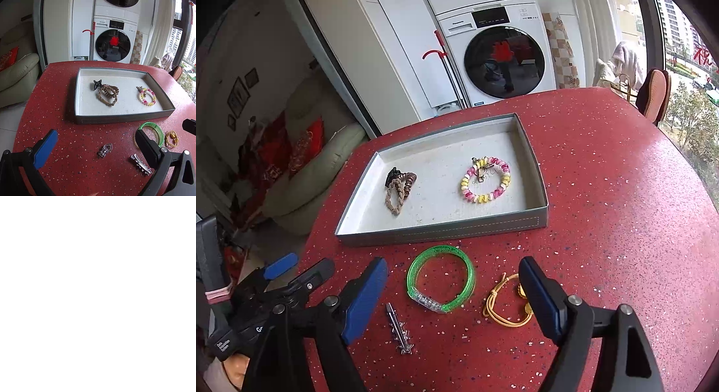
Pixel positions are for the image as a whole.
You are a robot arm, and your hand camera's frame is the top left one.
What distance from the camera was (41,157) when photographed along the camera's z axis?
60 mm

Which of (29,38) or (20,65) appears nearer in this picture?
(20,65)

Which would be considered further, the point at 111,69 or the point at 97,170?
the point at 111,69

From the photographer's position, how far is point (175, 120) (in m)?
0.226

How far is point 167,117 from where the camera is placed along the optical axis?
0.770 feet

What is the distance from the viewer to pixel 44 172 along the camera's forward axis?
11.4 centimetres

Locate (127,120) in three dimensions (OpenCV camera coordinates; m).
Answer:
(0.070, 0.054, 0.210)

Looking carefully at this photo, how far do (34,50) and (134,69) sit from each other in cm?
117.6

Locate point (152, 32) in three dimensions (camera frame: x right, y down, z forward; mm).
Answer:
(904, -1103, 1078)

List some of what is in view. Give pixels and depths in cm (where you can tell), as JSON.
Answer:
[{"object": "yellow cord tie", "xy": [171, 138]}, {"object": "beige sofa", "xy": [9, 80]}, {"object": "green bangle", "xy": [158, 131]}, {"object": "pink-and-yellow coil bracelet", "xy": [148, 96]}, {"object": "washing machine", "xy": [113, 43], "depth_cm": 109.7}, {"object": "grey tray", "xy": [125, 119], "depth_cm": 20.2}]

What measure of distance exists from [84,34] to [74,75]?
983 mm

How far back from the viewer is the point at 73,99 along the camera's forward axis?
260mm

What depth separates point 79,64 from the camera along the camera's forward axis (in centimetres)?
43.0

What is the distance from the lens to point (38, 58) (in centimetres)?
83.4

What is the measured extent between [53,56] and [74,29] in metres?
0.466

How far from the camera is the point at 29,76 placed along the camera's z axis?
2.235 ft

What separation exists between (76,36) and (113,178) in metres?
1.332

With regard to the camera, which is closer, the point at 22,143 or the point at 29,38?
the point at 22,143
